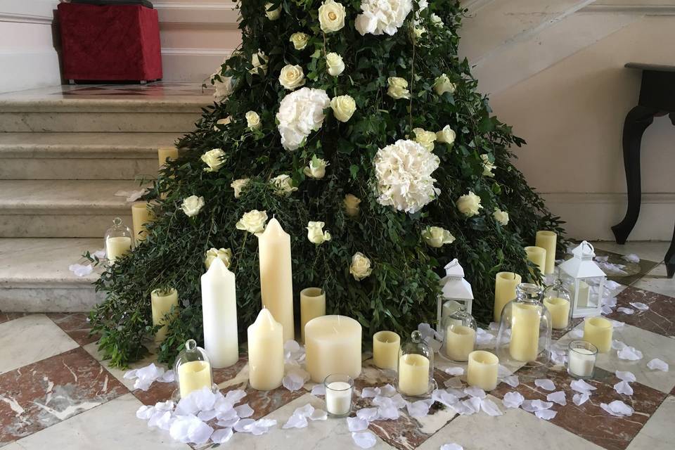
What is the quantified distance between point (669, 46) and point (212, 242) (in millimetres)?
2168

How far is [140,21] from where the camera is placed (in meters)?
3.85

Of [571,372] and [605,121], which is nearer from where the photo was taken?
[571,372]

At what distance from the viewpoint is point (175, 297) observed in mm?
1749

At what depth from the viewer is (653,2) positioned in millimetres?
2529

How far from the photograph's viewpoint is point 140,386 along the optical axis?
1.56 meters

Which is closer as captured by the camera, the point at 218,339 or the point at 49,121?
the point at 218,339

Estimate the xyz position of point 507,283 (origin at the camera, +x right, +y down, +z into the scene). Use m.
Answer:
(0.55, 0.19, 1.90)

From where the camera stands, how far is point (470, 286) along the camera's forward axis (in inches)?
69.7

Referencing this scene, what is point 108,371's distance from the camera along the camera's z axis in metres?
1.65

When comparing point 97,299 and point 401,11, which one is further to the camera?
point 97,299

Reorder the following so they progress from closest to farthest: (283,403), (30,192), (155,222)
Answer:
(283,403), (155,222), (30,192)

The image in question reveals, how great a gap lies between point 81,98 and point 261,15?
1.46 meters

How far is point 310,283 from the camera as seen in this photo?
1846 mm

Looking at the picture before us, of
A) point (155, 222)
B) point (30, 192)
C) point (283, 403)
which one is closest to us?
point (283, 403)

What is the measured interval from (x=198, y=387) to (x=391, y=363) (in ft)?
1.72

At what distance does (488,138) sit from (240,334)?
130 cm

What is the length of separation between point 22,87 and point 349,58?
2.50 m

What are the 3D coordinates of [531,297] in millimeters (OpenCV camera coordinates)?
(550, 204, 1662)

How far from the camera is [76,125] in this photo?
2820mm

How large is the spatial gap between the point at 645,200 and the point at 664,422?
1622mm

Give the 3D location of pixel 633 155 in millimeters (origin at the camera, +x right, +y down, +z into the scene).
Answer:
(1322, -312, 2619)

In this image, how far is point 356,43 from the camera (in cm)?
178
